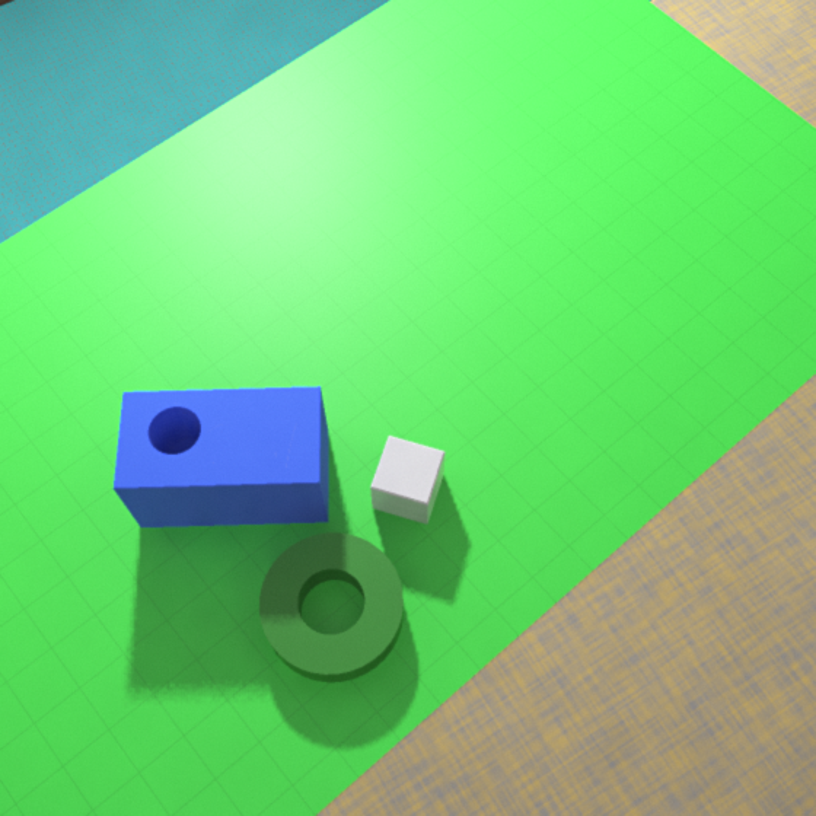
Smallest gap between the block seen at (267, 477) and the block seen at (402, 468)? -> 23 mm
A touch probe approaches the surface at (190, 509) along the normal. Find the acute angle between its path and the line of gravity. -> 90 deg
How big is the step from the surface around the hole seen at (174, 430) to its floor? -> 37 mm
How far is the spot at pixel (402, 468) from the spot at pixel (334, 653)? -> 94 mm
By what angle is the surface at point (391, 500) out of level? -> 89 deg
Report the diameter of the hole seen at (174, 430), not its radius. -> 25 mm
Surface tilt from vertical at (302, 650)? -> 90 deg
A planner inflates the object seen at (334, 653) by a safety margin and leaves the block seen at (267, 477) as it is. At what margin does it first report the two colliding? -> 12 mm
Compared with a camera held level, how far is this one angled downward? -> 64 deg
